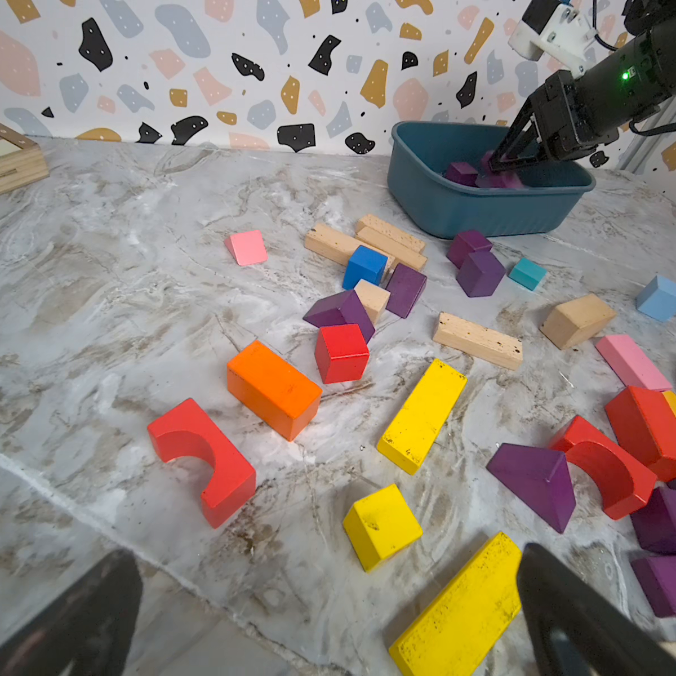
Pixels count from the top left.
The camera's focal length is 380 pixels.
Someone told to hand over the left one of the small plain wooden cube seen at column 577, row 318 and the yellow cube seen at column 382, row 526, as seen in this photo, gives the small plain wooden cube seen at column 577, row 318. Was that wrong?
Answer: yes
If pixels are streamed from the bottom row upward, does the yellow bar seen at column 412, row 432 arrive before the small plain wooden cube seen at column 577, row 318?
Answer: yes
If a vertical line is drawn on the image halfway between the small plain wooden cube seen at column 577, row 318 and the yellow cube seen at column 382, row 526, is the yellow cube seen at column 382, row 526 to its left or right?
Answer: left
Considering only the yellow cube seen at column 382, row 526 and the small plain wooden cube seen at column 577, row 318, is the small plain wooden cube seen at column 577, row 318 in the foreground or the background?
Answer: the background
